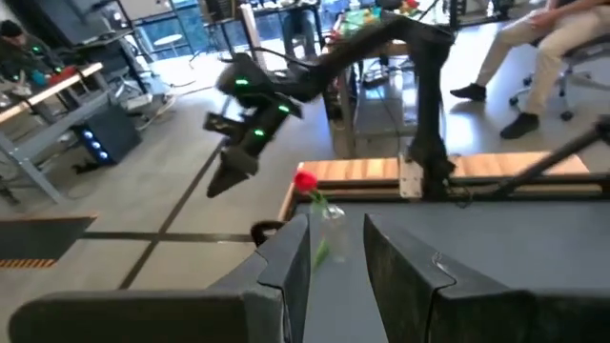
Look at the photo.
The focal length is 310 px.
<question>How far is pixel (250, 220) from me, looking through this camera?</question>
<answer>I'd estimate 6.9 feet.</answer>
<question>Can you measure pixel (378, 240) to pixel (520, 183)?</question>
<answer>The distance is about 2.5 feet.</answer>
<question>Camera distance of pixel (377, 80)?</question>
<answer>I'd say 9.8 feet.</answer>
<question>Which is more close to camera, pixel (327, 134) or pixel (547, 203)?</question>
<answer>It looks like pixel (547, 203) is nearer.</answer>
<question>How much farther from the viewer is pixel (89, 180) than pixel (378, 240)?</question>
<answer>Around 9.5 feet, I think.</answer>
